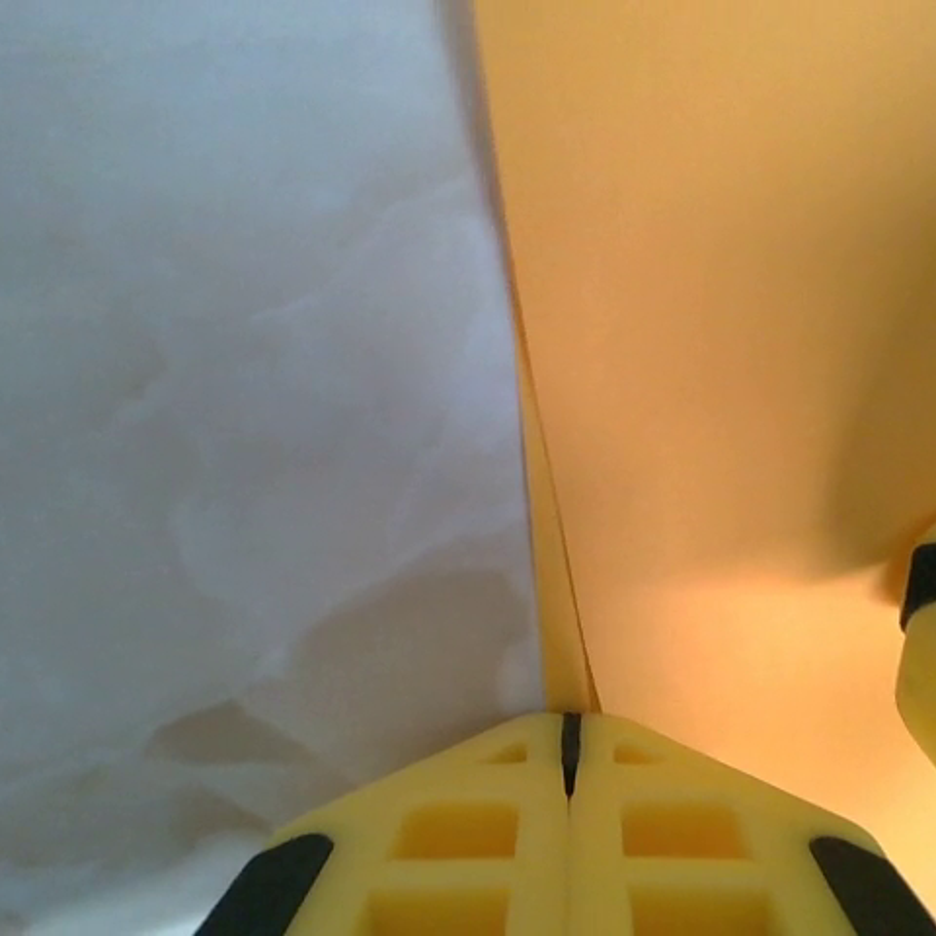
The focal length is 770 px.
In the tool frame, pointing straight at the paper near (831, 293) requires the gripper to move up.
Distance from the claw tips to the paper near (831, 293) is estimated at 6.3 cm.
